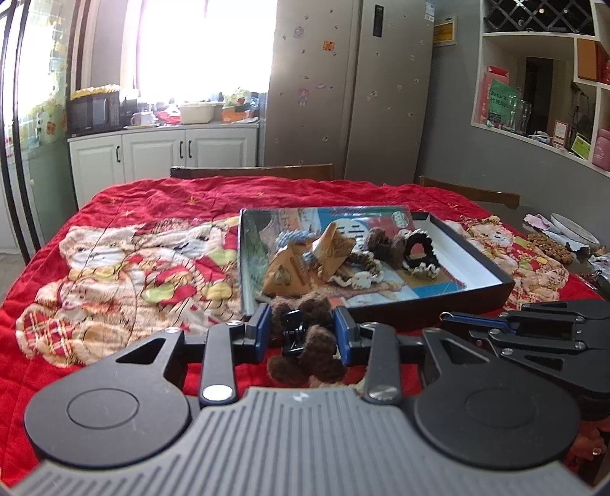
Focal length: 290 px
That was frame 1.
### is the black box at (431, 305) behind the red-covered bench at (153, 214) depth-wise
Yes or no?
no

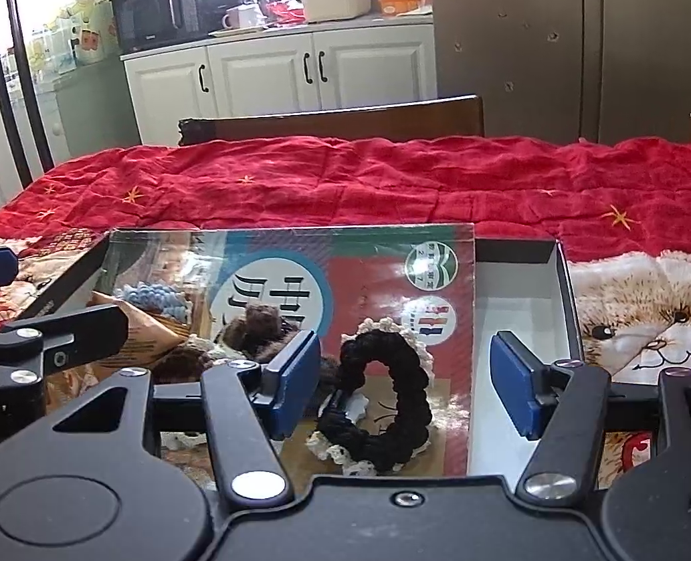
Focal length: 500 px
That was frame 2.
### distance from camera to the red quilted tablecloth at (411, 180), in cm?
43.6 cm

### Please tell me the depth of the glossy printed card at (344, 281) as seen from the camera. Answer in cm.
28.4 cm

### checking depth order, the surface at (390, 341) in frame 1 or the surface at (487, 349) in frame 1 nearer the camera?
the surface at (390, 341) in frame 1

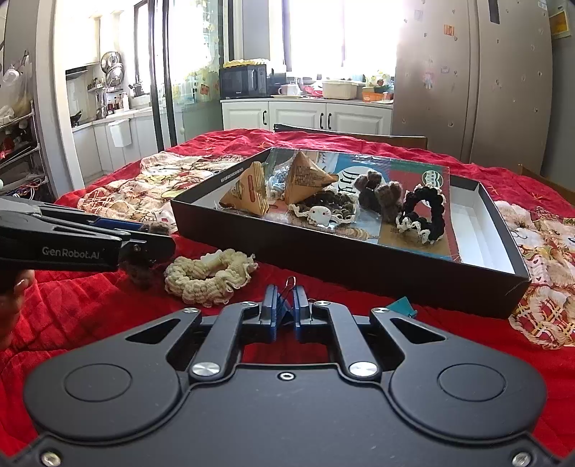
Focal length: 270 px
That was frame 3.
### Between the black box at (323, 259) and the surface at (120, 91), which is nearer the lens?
the black box at (323, 259)

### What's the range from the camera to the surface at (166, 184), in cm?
39.5 cm

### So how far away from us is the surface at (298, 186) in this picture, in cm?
27.1 cm

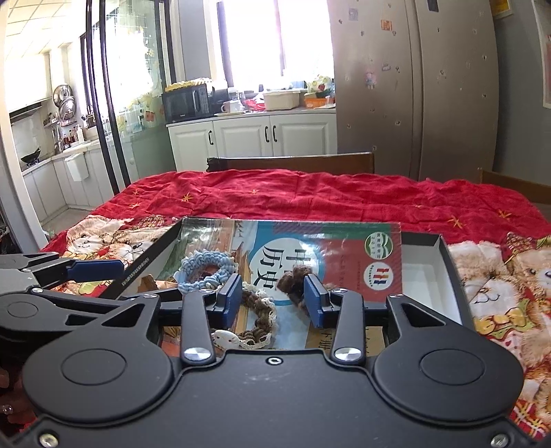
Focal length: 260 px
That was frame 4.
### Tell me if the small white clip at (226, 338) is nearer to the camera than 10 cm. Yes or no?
no

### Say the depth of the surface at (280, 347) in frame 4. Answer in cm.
18.4 cm

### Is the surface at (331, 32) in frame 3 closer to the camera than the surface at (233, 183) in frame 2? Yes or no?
no

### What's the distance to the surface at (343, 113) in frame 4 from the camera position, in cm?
116.3 cm

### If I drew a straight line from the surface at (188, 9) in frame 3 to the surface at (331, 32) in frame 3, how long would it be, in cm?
120.8 cm

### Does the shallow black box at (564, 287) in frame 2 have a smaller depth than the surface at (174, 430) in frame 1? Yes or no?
no

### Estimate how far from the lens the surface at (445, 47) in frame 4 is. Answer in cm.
81.0 cm

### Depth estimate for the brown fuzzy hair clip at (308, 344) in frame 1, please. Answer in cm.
13.0 cm

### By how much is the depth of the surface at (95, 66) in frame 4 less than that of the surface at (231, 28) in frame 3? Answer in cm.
70.6 cm

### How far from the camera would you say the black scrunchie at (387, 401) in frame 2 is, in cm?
22.8 cm

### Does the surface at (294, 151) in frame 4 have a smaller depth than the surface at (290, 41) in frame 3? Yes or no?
yes

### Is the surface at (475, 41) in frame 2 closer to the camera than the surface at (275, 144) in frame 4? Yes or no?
yes

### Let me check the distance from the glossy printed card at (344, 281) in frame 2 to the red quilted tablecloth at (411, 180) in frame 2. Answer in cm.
18.5 cm

